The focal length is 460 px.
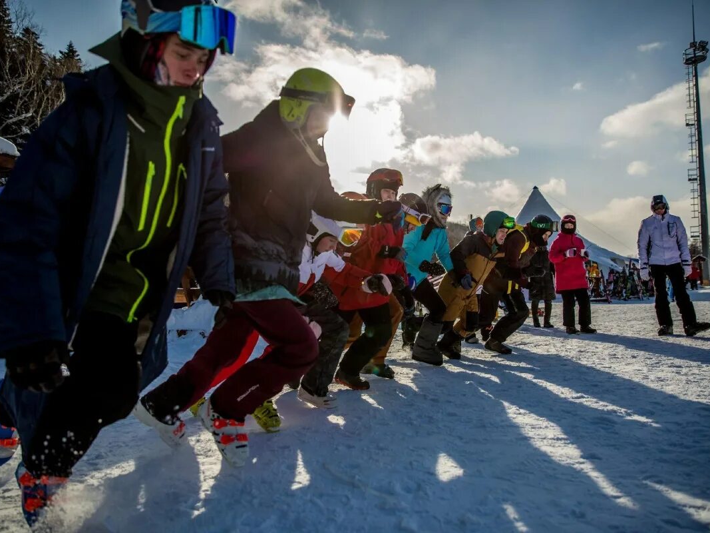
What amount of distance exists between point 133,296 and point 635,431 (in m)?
2.51

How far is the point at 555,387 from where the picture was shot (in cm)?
357

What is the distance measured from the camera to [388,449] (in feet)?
7.51

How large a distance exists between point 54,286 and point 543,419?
2573mm

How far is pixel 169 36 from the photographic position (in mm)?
1646

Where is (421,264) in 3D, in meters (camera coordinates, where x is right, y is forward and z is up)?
(0.75, 5.15, 0.02)

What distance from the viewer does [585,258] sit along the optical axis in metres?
7.28

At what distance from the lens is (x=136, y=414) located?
2355 mm

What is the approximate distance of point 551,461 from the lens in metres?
2.05

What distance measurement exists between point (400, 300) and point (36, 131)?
12.6 feet

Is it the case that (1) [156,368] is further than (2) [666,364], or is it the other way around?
(2) [666,364]

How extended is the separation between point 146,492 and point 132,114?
145cm

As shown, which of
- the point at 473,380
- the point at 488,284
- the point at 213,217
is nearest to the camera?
the point at 213,217

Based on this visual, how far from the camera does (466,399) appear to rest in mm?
3332

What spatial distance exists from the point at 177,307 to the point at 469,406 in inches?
307

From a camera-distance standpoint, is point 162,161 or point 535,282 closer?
point 162,161

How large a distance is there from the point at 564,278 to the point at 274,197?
248 inches

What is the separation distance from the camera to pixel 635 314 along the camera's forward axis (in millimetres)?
10494

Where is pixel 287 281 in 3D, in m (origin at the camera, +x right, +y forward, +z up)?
(-0.34, 2.32, -0.08)

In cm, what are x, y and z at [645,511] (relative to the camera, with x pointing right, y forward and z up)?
(99, 155, -84)

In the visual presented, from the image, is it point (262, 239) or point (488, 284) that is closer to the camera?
point (262, 239)

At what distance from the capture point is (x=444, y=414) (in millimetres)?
2938

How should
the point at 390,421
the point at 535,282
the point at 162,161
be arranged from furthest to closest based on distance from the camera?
1. the point at 535,282
2. the point at 390,421
3. the point at 162,161
